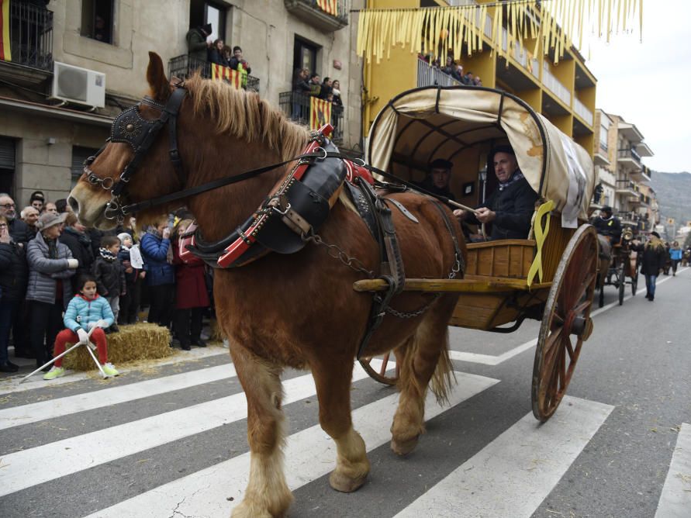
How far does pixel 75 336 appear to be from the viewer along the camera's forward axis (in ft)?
18.0

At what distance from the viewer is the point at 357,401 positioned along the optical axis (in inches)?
178

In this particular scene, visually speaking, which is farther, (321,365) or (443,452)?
(443,452)

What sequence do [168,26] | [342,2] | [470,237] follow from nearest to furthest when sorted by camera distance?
[470,237] < [168,26] < [342,2]

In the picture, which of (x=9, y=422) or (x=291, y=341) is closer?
(x=291, y=341)

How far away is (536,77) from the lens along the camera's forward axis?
2332 centimetres

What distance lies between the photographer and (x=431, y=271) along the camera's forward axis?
334cm

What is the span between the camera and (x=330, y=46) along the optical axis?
15560 millimetres

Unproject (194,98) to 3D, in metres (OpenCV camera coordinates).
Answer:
(-0.73, -0.77, 2.34)

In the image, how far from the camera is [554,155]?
397cm

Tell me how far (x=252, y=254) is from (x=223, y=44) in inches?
433

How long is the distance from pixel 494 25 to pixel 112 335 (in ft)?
21.0

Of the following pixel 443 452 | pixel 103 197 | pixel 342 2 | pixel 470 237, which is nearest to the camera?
pixel 103 197

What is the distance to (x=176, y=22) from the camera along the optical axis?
11.3 meters

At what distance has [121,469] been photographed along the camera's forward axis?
310cm

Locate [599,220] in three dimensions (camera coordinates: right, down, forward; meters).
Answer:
(6.67, -1.01, 12.60)

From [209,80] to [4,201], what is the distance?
555cm

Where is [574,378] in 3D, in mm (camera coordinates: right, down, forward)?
(2592, 1357, 5430)

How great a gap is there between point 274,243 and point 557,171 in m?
2.85

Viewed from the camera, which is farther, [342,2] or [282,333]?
[342,2]

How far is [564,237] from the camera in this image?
4583mm

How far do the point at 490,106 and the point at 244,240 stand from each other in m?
2.82

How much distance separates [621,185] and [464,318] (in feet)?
190
